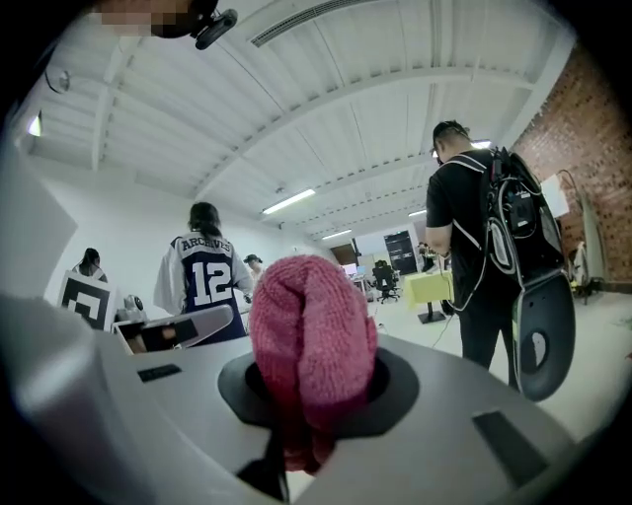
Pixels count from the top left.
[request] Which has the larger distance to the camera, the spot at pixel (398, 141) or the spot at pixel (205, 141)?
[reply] The spot at pixel (398, 141)
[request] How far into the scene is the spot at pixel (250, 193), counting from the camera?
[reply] ~2.82 m
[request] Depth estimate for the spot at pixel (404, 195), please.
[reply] ~3.87 m
